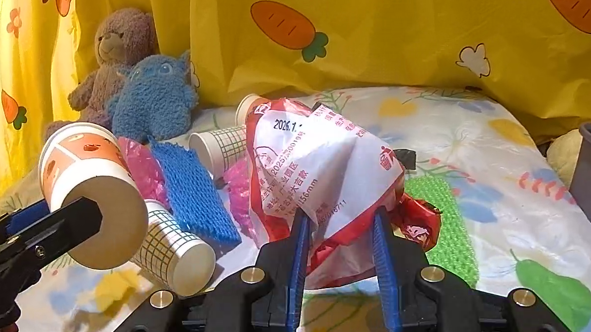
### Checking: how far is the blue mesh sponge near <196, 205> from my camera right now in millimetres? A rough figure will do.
Around 259 millimetres

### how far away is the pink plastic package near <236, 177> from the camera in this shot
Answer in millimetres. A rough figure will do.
Around 326 millimetres

